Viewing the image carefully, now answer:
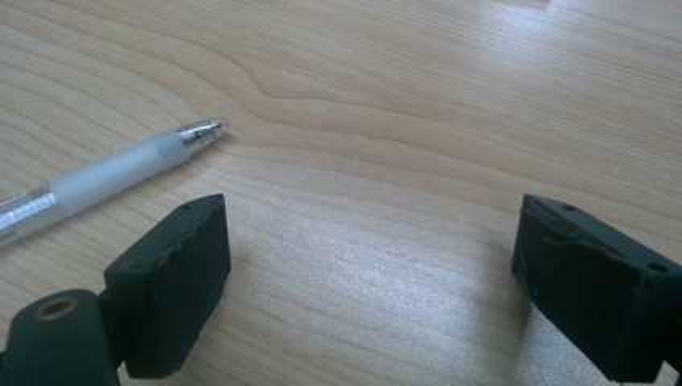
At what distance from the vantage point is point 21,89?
0.14 m

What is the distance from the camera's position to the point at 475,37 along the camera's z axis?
14.8 cm

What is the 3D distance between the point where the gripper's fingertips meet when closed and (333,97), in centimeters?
4.9

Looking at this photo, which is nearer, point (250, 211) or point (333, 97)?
point (250, 211)

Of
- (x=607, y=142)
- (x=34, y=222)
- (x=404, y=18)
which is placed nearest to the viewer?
(x=34, y=222)

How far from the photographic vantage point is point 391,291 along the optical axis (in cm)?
9.9

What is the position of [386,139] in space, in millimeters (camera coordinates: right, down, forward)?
(16, -19, 124)

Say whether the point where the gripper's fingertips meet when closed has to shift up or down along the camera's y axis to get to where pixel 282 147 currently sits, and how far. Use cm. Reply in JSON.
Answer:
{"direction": "up", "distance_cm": 2.2}

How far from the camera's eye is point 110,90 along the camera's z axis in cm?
13.5

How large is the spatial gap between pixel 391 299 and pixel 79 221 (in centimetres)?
9.9

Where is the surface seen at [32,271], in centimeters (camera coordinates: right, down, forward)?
(-9.0, 2.3, 10.2)

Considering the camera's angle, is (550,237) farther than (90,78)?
No

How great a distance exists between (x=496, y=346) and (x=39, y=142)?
16.3 centimetres

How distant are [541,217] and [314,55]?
0.11m

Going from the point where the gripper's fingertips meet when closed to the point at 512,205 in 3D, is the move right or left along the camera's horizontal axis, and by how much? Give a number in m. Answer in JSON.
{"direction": "right", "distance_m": 0.046}

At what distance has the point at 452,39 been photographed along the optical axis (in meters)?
0.15

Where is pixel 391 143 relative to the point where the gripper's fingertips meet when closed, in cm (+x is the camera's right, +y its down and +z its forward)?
(0.9, -2.4, 1.0)

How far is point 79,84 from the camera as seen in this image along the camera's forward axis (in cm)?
13.7

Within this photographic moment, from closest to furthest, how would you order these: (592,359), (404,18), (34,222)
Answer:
(592,359) → (34,222) → (404,18)

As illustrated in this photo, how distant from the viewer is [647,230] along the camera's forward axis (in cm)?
10.7

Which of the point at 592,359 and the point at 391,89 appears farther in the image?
the point at 391,89

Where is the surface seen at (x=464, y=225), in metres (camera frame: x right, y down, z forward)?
(0.038, 0.010, 0.108)

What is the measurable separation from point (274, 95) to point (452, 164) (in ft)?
0.23

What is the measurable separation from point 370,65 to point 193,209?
0.09 metres

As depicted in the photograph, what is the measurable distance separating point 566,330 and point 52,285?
0.437 feet

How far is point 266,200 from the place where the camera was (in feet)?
0.37

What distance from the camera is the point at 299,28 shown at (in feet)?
0.50
